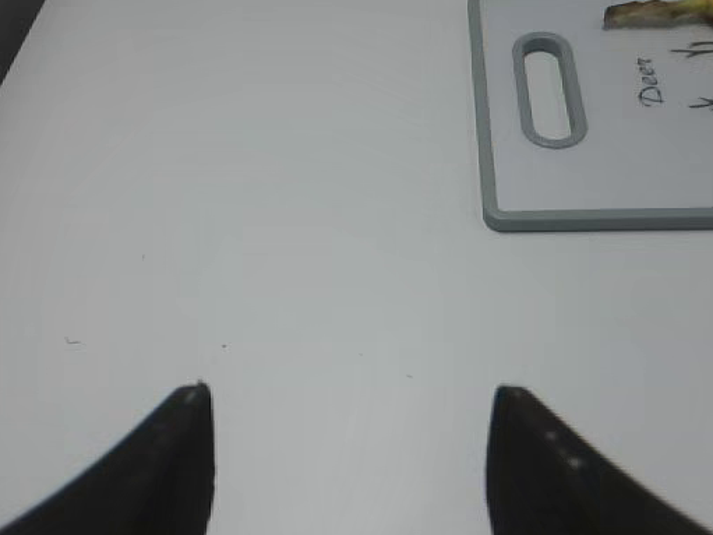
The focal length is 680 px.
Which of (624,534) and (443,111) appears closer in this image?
(624,534)

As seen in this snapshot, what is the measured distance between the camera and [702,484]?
31.8 cm

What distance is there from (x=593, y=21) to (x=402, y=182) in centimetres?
19.3

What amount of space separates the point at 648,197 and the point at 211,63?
325 mm

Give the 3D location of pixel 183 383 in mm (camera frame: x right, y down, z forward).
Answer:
(-93, 62, 369)

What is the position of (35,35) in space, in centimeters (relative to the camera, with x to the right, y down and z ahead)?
(-26.8, -19.3, 56.5)

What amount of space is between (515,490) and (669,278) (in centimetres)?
31.1

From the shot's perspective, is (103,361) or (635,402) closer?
(635,402)

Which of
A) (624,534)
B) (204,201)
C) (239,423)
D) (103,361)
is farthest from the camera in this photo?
(204,201)

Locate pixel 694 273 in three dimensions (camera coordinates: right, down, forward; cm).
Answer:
(18.3, 0.3, 38.0)

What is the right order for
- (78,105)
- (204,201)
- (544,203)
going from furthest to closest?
(78,105) > (204,201) > (544,203)

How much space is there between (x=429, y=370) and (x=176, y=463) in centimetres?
27.4

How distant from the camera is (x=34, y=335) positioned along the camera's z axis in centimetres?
39.6

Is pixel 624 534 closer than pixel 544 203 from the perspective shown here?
Yes

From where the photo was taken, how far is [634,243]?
39.4 cm

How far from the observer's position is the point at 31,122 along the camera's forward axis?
1.651 feet

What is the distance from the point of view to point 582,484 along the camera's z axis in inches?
3.46

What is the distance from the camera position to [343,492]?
32.9 centimetres

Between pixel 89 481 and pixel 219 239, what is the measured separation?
345mm

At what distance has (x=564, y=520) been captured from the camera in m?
0.088

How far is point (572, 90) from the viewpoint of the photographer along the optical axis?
1.492 feet

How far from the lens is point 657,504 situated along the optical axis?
84 mm

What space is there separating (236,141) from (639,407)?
0.979ft
